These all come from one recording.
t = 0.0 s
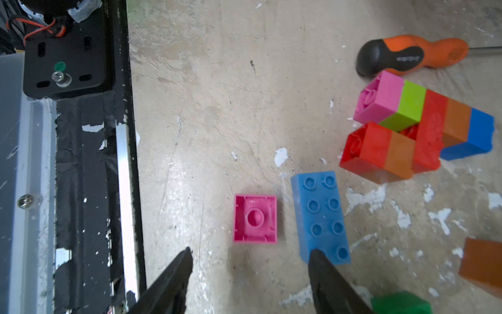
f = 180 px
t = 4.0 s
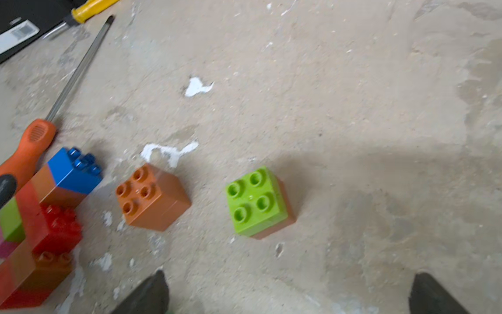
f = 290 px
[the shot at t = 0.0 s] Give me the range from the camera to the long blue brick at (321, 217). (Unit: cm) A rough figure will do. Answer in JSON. {"answer_cm": 14}
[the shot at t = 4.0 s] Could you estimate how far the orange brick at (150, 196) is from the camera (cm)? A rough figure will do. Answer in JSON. {"answer_cm": 23}
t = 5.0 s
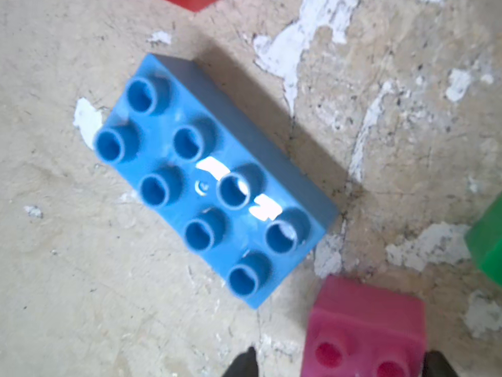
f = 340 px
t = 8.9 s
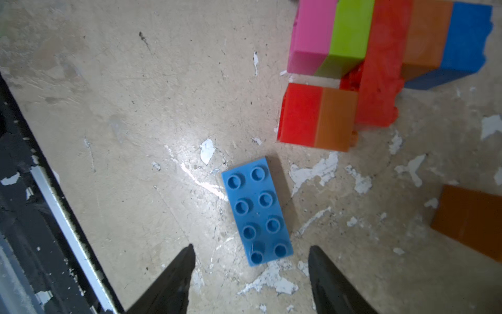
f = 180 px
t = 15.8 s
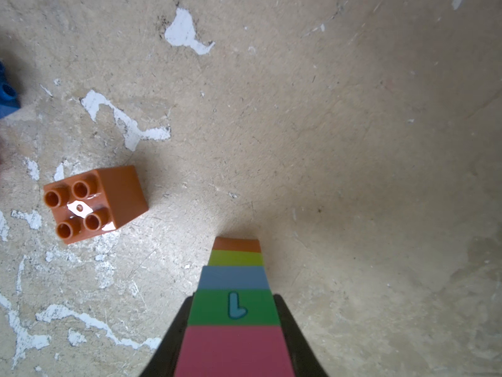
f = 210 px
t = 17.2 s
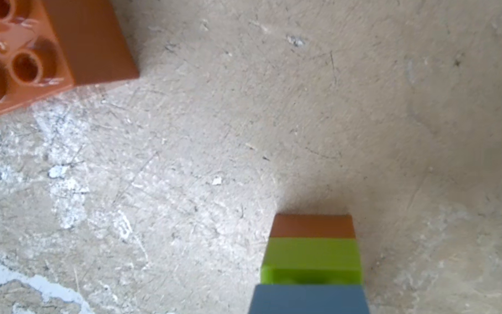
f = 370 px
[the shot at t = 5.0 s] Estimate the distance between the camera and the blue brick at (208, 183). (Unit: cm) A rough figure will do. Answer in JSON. {"answer_cm": 10}
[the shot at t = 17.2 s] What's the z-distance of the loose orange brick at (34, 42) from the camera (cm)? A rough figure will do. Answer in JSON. {"answer_cm": 11}
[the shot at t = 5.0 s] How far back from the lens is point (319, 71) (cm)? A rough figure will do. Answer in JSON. {"answer_cm": 10}
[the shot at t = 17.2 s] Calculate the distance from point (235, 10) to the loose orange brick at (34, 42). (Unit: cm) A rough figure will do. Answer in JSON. {"answer_cm": 6}
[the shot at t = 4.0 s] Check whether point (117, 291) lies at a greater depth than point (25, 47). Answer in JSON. {"answer": false}
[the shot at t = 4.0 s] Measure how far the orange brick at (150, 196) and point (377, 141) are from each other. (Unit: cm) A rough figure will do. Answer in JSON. {"answer_cm": 17}
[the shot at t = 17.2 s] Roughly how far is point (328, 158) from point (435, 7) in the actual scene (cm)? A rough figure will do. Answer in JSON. {"answer_cm": 6}
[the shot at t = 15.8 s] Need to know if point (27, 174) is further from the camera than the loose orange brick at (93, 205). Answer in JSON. {"answer": true}
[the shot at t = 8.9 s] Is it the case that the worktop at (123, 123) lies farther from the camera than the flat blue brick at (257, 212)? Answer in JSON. {"answer": true}
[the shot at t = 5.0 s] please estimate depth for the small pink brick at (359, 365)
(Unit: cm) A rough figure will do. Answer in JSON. {"answer_cm": 9}
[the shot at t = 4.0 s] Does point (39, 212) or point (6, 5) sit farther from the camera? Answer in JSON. {"answer": "point (6, 5)"}
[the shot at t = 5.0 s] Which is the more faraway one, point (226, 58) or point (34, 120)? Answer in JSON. {"answer": "point (34, 120)"}
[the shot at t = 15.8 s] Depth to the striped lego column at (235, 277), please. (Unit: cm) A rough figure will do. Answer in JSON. {"answer_cm": 10}
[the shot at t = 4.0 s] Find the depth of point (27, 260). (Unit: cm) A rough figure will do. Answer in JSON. {"answer_cm": 26}
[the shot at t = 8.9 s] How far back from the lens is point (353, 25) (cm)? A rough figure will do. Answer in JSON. {"answer_cm": 9}
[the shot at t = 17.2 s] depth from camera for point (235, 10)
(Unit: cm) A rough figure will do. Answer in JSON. {"answer_cm": 14}
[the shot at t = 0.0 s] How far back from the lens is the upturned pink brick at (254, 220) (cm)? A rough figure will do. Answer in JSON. {"answer_cm": 14}
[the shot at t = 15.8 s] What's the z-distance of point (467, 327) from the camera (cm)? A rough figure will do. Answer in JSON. {"answer_cm": 17}
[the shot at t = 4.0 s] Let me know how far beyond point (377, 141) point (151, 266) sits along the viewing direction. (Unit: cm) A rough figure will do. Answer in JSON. {"answer_cm": 4}
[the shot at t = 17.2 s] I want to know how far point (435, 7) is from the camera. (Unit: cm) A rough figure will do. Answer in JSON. {"answer_cm": 12}
